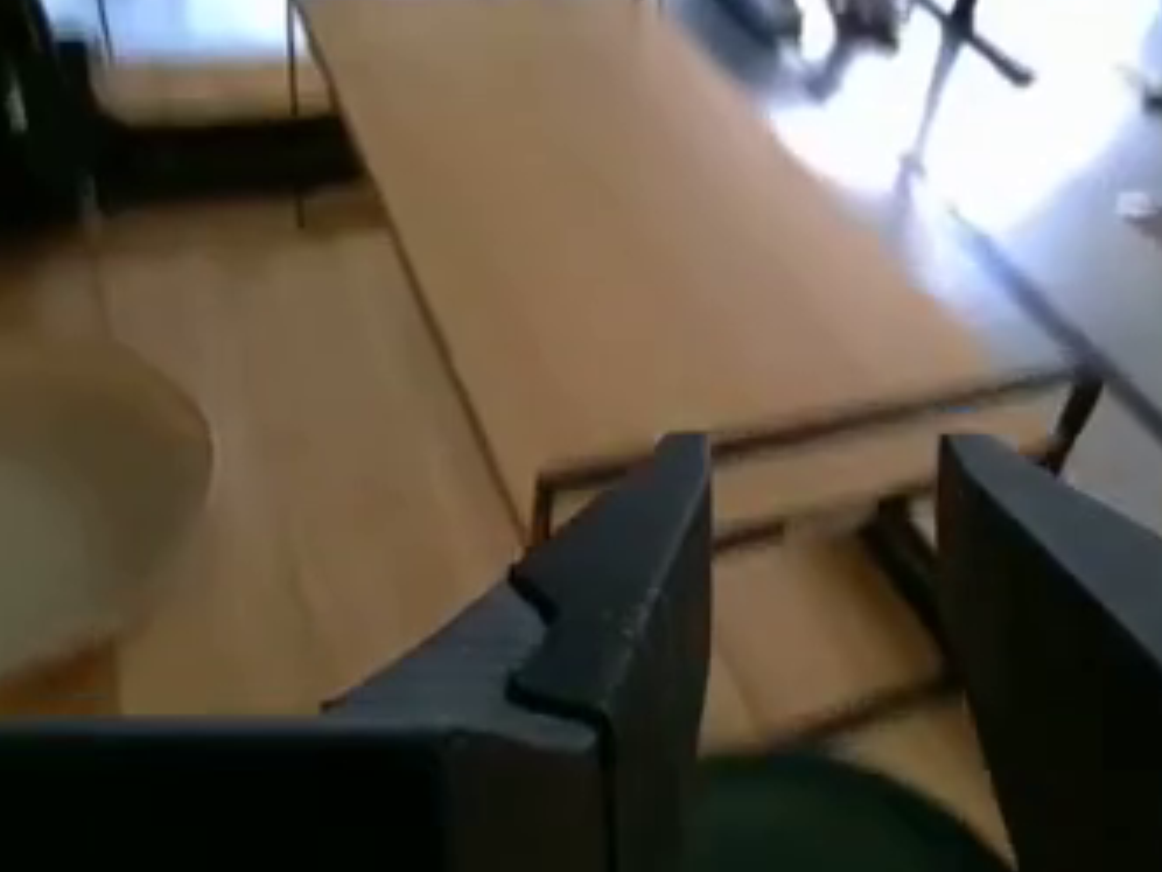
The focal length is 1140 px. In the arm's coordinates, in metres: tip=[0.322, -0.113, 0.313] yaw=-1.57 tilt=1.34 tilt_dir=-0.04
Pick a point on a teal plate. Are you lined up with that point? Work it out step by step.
Teal plate: at (817, 838)
Spot straight below the gripper: below the picture
Offset right in the picture ≈ 0.079 m
Offset up in the picture ≈ 0.146 m
Picture right, in the arm's axes = (cos(yaw), sin(yaw)) = (cos(-1.57), sin(-1.57)) = (0.001, -1.000)
Picture up, in the arm's axes = (-sin(yaw), cos(yaw)) = (1.000, 0.001)
Move = offset right × picture right + offset up × picture up = 0.079 × (0.001, -1.000) + 0.146 × (1.000, 0.001) = (0.146, -0.079) m
Goal = tip + move = (0.322, -0.113) + (0.146, -0.079) = (0.468, -0.192) m
Length of the move = √(0.146² + (-0.079)²) = 0.166 m
Lined up (within 0.02 m)? 0.166 ≥ 0.02, so no
